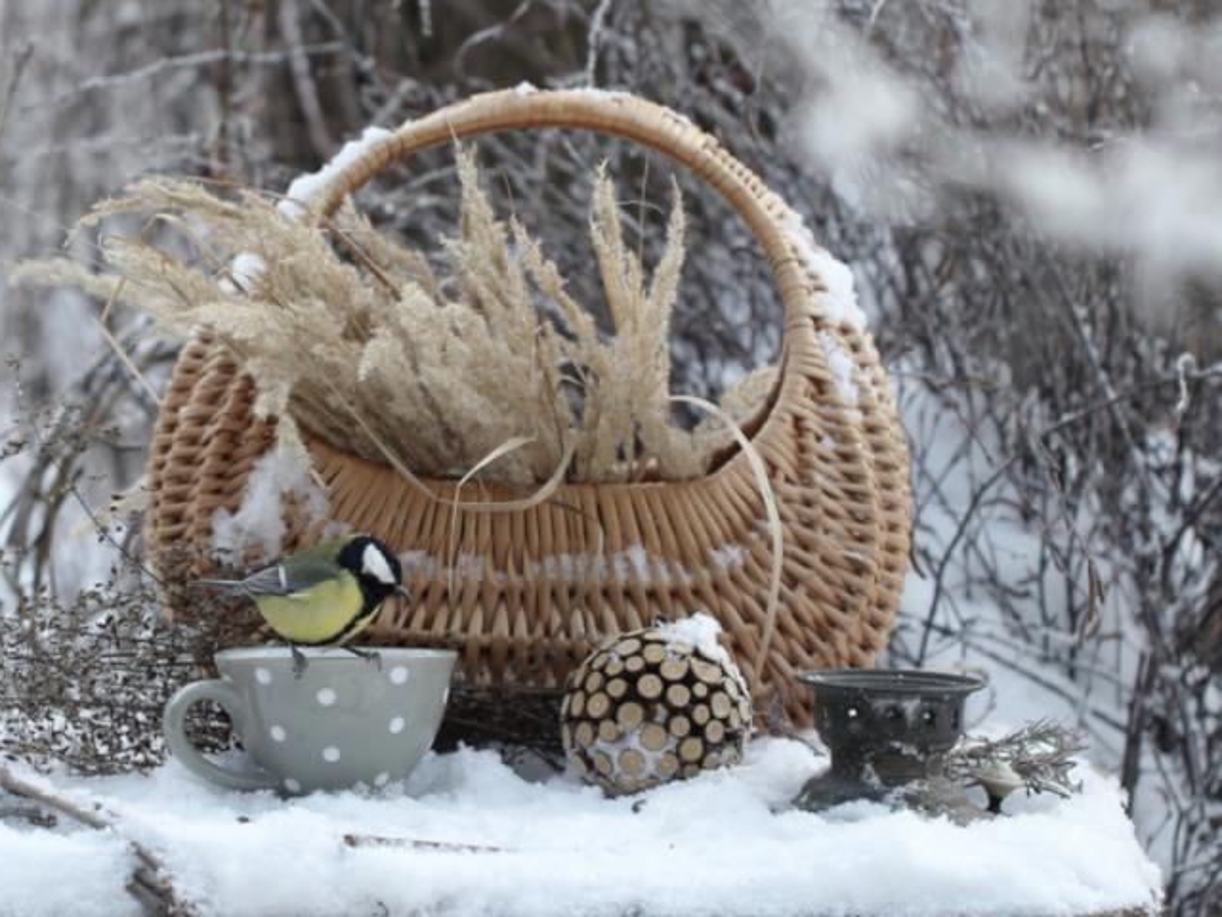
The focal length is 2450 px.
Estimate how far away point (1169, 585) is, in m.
1.698
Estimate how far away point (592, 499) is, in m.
1.382
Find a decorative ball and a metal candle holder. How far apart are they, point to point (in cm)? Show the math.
Decorative ball: at (655, 707), depth: about 127.3 cm
Metal candle holder: at (888, 738), depth: about 121.8 cm
Difference in the image plane: about 11.0 cm
Depth difference = 127.3 - 121.8 = 5.5 cm
Total distance = sqrt(difference in the image plane^2 + depth difference^2) = sqrt(11.0^2 + 5.5^2) = 12.3 cm
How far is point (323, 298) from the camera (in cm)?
139.3
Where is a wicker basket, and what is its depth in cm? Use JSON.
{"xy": [606, 528], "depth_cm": 137.8}
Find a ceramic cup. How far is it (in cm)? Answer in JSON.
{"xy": [319, 715], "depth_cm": 124.1}
